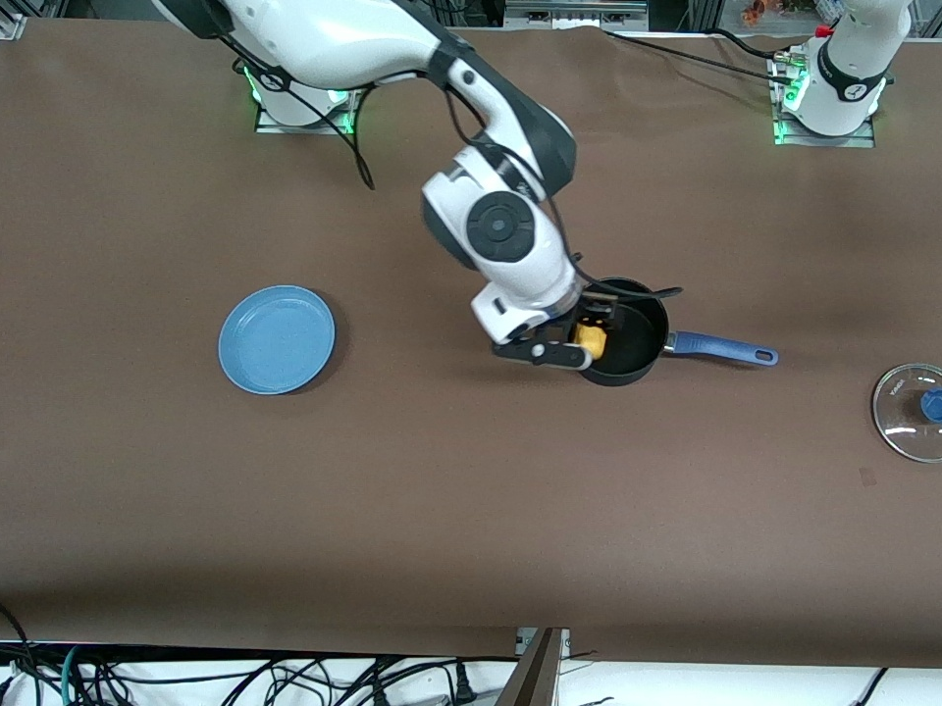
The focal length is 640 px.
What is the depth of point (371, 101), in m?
1.283
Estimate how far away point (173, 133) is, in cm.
125.5
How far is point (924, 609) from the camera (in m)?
0.979
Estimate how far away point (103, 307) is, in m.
1.140
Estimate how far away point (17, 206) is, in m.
1.205
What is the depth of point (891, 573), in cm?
99.5
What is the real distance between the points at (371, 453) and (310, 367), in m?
0.188
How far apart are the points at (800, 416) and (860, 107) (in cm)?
59.8
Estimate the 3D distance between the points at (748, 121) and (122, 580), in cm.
135.4
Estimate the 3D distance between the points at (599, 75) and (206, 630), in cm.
118.8
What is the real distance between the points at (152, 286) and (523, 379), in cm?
69.1
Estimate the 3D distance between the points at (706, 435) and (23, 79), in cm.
151.2
